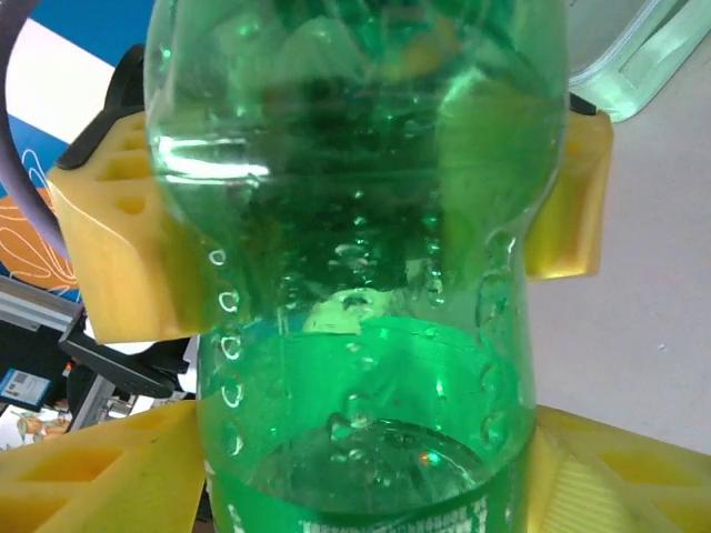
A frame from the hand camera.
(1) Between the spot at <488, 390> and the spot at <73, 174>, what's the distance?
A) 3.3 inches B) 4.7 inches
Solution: A)
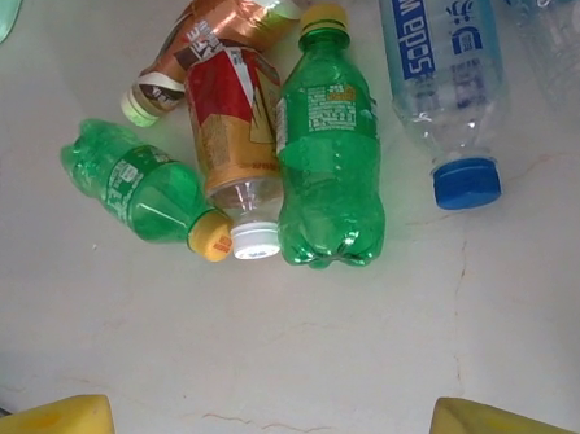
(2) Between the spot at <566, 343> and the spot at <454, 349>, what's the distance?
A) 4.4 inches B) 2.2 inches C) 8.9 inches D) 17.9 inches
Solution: B)
